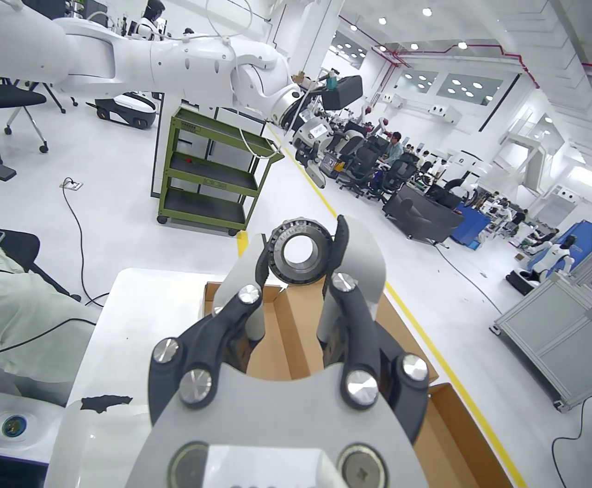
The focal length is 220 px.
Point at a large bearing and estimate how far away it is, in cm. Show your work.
Position in the image: (309, 271)
Endpoints: (292, 284), (305, 218)
Size in the image = √((305 − 292)² + (284 − 218)²) = 67 px
Real size ≈ 3.9 cm
Distance = focal length × real size ÷ size in the image = 220 × 3.9 ÷ 67 = 12.8 cm
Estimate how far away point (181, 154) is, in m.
1.54
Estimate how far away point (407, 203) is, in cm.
289.8
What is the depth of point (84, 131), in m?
2.11
